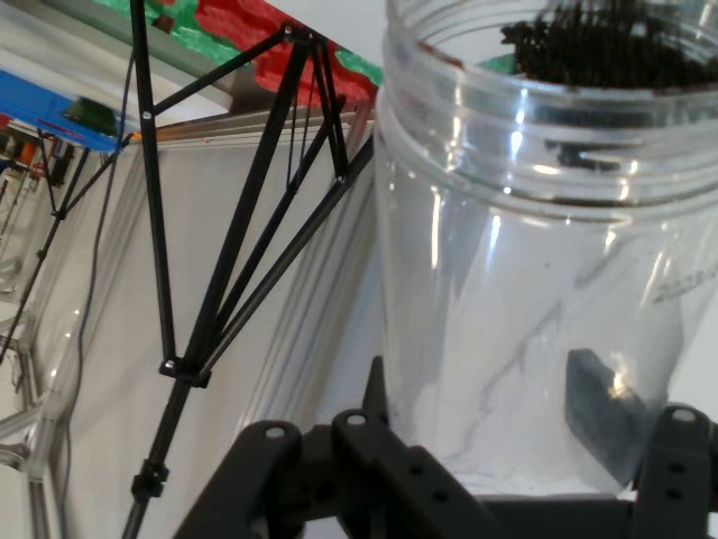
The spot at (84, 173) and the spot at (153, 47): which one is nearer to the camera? When the spot at (84, 173) and the spot at (153, 47) are compared by distance to the camera, the closer is the spot at (153, 47).
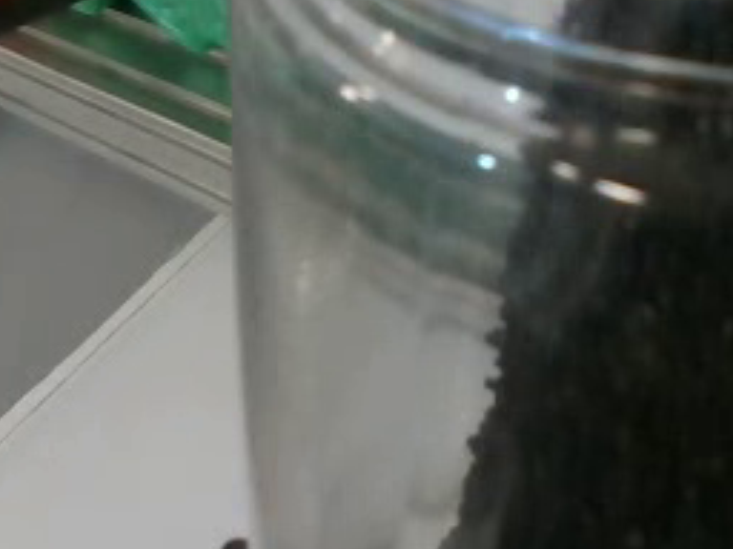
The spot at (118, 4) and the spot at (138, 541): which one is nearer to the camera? When the spot at (118, 4) and the spot at (138, 541) are compared by distance to the camera, the closer is the spot at (138, 541).
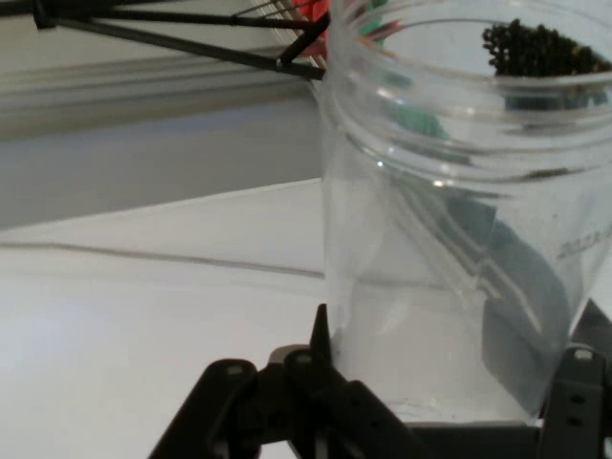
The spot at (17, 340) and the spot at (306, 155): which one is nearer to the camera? When the spot at (17, 340) and the spot at (306, 155) are compared by distance to the camera, the closer is the spot at (17, 340).
